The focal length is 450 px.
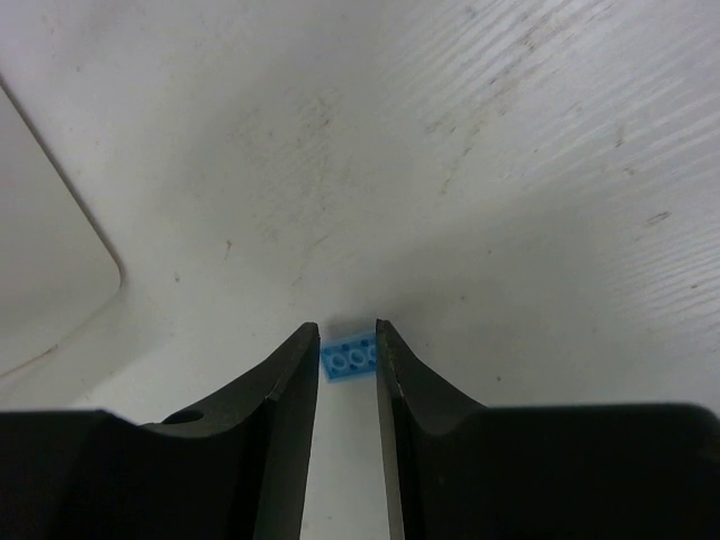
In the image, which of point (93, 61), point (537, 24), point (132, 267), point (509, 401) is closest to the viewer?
point (537, 24)

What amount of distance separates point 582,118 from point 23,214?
19.4 centimetres

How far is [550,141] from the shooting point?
4.85 inches

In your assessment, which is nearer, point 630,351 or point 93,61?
point 630,351

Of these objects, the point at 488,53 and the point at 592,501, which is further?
the point at 488,53

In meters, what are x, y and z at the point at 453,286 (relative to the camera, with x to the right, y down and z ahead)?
(0.030, 0.004, 0.145)

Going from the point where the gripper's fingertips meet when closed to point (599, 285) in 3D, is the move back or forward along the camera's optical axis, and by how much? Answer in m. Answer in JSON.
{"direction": "back", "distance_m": 0.020}

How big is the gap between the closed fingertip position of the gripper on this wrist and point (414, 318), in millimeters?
24

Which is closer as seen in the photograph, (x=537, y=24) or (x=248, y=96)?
(x=537, y=24)

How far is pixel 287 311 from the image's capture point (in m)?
0.17

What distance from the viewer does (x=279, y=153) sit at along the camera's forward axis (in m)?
0.15

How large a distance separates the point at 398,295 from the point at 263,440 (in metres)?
0.09

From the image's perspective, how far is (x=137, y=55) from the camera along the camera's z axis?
0.532 ft

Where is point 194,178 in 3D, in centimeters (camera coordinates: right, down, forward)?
(-6.4, -3.6, 16.9)

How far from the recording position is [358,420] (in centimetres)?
17.3

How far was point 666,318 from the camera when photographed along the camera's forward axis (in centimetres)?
12.5

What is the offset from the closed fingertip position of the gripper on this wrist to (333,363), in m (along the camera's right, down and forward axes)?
(-0.005, 0.014, 0.015)

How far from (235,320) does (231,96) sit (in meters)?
0.09

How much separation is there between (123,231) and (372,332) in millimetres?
118

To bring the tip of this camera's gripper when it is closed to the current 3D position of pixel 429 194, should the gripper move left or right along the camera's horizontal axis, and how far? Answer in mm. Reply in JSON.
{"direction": "right", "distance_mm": 26}

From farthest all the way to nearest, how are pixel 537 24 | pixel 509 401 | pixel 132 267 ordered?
pixel 132 267
pixel 509 401
pixel 537 24

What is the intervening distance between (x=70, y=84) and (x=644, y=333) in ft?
0.74

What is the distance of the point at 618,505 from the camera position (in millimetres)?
29

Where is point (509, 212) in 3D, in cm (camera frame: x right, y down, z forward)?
(4.4, -1.8, 13.2)

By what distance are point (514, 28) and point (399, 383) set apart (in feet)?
0.32

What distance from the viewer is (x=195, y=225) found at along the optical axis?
17.5cm

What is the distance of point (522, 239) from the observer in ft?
0.44
